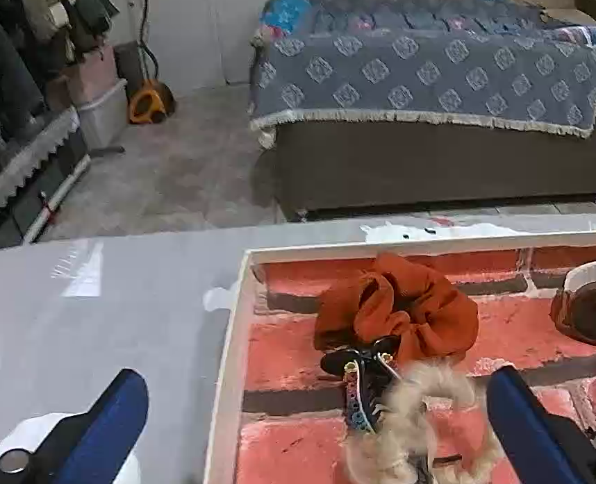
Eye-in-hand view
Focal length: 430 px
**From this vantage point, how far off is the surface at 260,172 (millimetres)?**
2081 millimetres

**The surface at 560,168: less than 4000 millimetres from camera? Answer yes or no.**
yes

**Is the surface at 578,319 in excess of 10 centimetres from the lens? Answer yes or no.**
yes

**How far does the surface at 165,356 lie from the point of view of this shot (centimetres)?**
26.8 centimetres

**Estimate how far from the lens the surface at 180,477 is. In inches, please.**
7.9 inches

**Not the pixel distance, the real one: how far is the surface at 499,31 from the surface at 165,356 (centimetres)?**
260.2 centimetres

